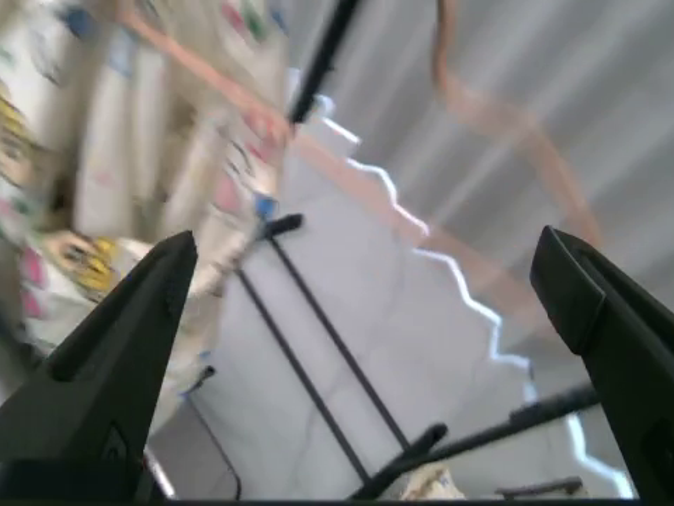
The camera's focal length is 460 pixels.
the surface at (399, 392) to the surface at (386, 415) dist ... 0.08 meters.
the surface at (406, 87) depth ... 1.42 meters.
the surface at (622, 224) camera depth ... 1.09 meters.
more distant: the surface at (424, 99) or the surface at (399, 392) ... The surface at (424, 99).
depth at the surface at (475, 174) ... 1.34 meters.
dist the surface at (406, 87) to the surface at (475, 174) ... 0.35 meters.
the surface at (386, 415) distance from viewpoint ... 1.15 meters.
